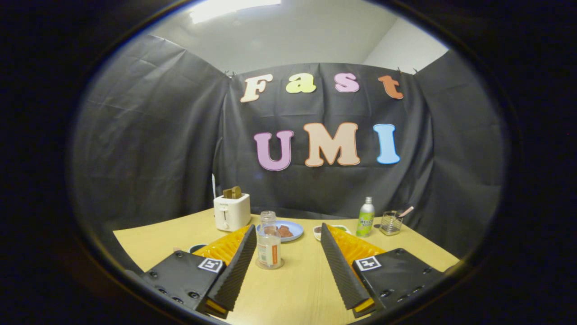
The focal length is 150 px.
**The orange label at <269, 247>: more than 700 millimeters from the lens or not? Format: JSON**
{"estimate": false}

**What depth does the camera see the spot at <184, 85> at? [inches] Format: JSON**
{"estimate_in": 28.8}

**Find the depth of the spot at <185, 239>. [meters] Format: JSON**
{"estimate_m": 0.386}

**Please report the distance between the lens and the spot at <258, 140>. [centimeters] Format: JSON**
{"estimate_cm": 104.9}

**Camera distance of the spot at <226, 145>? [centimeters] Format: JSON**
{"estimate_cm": 109.9}

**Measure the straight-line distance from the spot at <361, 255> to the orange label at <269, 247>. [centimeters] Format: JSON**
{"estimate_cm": 28.9}

